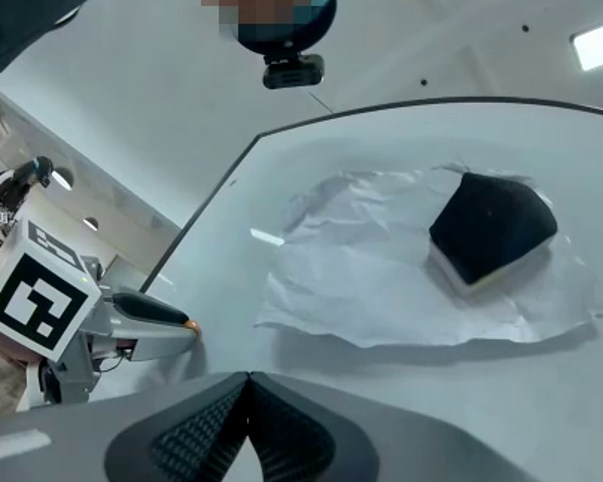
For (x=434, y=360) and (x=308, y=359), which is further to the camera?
(x=308, y=359)

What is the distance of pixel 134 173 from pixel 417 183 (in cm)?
342.6

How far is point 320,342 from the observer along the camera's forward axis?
7.02 inches

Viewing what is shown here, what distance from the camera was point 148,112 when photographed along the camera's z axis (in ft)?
7.52

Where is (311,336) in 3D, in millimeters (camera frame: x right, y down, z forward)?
(11, 81, 184)

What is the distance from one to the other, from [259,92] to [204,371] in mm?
2732

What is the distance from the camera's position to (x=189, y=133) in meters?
2.63

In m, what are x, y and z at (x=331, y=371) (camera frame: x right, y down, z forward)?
(0.026, 0.099, 0.160)

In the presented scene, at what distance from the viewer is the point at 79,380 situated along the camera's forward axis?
100mm

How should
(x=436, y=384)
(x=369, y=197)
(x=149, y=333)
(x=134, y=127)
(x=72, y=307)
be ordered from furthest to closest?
(x=134, y=127), (x=369, y=197), (x=149, y=333), (x=436, y=384), (x=72, y=307)

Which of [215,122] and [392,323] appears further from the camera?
[215,122]

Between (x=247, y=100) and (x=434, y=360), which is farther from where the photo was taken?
(x=247, y=100)

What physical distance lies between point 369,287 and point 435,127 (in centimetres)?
29.4

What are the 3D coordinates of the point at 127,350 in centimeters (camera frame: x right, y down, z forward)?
(-14.7, 9.4, 14.2)

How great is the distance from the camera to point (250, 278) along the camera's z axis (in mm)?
253

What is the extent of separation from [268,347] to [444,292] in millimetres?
155

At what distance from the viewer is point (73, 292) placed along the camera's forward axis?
0.10 meters

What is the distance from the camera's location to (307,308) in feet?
0.62

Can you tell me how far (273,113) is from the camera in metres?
2.43

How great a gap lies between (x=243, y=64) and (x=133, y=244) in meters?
4.37

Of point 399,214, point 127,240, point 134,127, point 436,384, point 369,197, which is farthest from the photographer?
point 127,240

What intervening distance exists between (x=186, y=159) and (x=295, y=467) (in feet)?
11.25

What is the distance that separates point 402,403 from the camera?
0.13 meters
